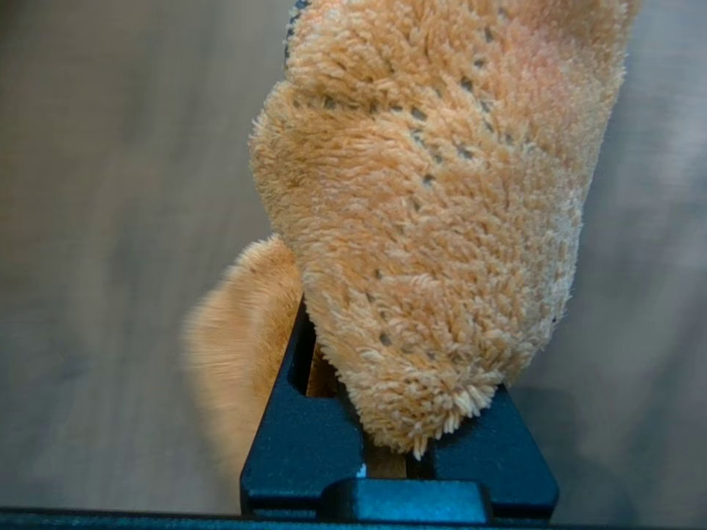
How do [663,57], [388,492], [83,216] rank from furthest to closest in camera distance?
[83,216]
[663,57]
[388,492]

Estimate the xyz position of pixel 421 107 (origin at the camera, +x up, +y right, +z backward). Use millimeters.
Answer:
(24, 10, -74)

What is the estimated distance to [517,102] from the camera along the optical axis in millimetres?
75

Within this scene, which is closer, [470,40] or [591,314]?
[470,40]

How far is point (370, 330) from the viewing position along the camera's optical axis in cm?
7.6

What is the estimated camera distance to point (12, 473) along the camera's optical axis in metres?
0.220

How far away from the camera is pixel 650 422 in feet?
0.490

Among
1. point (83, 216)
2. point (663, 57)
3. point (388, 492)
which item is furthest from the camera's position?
point (83, 216)

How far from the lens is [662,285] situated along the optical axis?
0.149 metres

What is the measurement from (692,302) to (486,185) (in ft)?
0.368

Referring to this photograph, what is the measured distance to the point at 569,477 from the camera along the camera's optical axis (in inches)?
6.13

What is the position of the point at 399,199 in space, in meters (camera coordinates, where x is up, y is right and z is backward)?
(0.010, 0.007, -0.074)

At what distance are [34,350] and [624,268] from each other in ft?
0.802

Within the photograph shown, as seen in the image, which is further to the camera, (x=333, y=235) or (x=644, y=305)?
(x=644, y=305)

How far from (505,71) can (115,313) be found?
0.189 metres

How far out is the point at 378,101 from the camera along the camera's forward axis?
75mm

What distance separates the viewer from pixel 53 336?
0.211 metres

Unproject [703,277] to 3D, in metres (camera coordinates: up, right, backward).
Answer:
(-0.004, 0.106, -0.146)

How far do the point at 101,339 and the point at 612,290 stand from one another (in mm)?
203

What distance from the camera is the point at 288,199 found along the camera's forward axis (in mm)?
81

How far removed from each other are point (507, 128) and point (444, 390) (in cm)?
4.2

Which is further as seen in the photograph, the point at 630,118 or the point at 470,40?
the point at 630,118

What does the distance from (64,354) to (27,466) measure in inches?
2.37
